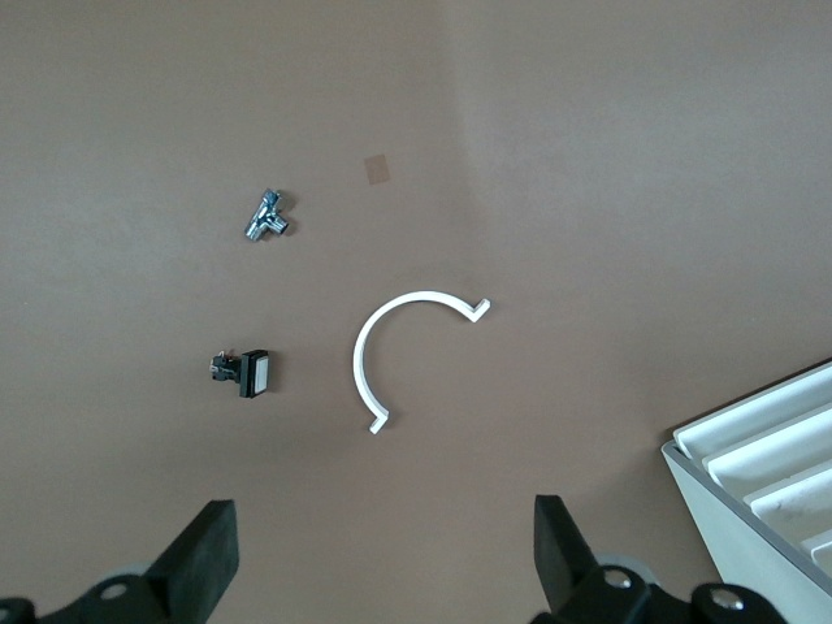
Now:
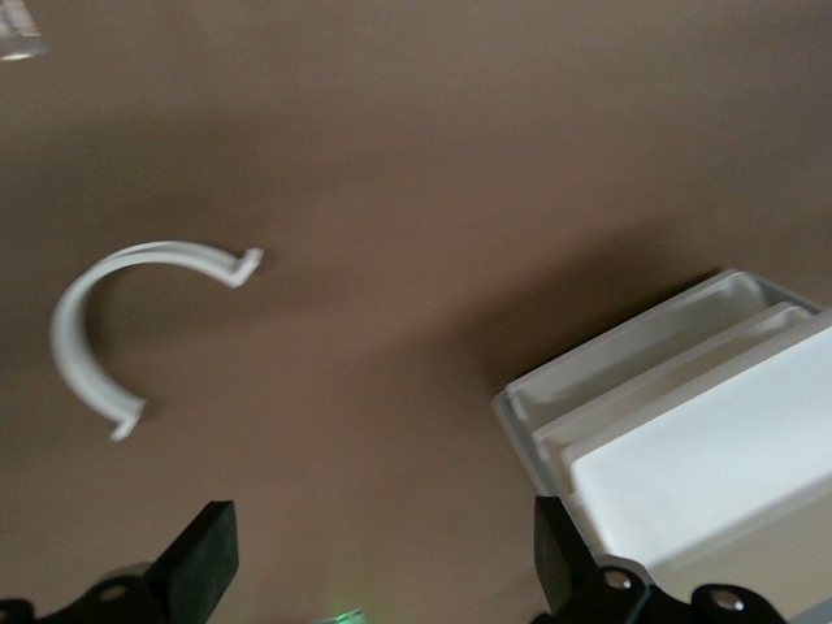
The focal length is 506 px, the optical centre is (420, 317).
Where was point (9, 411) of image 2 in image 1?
[304, 406]
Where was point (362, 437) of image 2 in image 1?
[545, 469]
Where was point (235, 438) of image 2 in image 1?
[447, 454]
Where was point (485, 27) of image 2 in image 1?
[650, 161]
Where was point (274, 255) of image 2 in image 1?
[498, 306]
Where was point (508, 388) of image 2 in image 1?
[676, 436]
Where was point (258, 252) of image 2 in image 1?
[488, 302]
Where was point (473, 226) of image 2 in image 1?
[643, 294]
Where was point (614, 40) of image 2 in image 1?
[744, 167]
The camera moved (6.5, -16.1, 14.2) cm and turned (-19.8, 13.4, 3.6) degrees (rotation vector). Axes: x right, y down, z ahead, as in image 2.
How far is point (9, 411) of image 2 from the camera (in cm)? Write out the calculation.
In image 1: (304, 406)
Lens distortion: small
With the camera's turn undone = (304, 406) rotated by (19.8, -13.4, -3.6) degrees = (170, 240)
Shift in y = 240 - 411 = -171 px
Pixels from centre = 240 - 317 = -77 px
Depth = (focal length × move down - pixels from centre × move ahead) / shift = (506 × (-16.1) - (-77) × 14.2) / (-171) = (-8146.6 - (-1093.4)) / (-171) = -7053.2 / (-171) = 41.2 cm
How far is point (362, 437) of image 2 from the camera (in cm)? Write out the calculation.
In image 1: (545, 469)
Lens distortion: small
With the camera's turn undone = (545, 469) rotated by (19.8, -13.4, -3.6) degrees = (424, 283)
Shift in y = 283 - 437 = -154 px
Pixels from centre = 283 - 317 = -34 px
Depth = (focal length × move down - pixels from centre × move ahead) / shift = (506 × (-16.1) - (-34) × 14.2) / (-154) = (-8146.6 - (-482.8)) / (-154) = -7663.8 / (-154) = 49.8 cm
